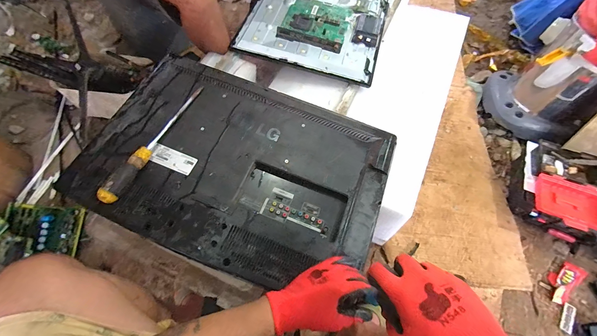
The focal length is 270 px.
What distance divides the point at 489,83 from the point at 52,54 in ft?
6.060

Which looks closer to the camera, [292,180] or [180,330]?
[180,330]

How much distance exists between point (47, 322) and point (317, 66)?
769 millimetres

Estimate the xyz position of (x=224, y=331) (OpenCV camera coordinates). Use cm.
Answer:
(-9.9, 22.1, 36.8)

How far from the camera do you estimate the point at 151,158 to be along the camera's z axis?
53.8cm

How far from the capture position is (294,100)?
654mm

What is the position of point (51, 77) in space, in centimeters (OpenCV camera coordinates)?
(-77.6, -28.5, 85.7)

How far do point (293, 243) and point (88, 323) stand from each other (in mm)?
317

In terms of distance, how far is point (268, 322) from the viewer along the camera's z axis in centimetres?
38.6

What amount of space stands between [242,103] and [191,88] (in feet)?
0.408

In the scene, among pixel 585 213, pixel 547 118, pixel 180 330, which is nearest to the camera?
pixel 180 330

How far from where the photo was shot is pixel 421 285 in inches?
10.76

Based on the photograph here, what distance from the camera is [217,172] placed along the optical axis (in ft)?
1.805

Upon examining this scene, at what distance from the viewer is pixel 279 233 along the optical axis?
1.668 ft

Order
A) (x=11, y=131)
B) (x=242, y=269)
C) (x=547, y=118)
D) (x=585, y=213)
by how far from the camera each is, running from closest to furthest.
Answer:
(x=242, y=269)
(x=585, y=213)
(x=11, y=131)
(x=547, y=118)

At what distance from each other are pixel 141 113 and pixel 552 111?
4.538ft

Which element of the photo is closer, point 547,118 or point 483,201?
point 483,201

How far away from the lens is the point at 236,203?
1.754 ft

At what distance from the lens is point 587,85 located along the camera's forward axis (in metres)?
0.952

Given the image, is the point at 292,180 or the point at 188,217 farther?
the point at 292,180

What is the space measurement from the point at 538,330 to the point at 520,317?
5.9 cm

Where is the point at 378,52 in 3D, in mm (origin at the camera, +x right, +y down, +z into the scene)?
(245, -356, 840)

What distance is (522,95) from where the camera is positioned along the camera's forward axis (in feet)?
3.683
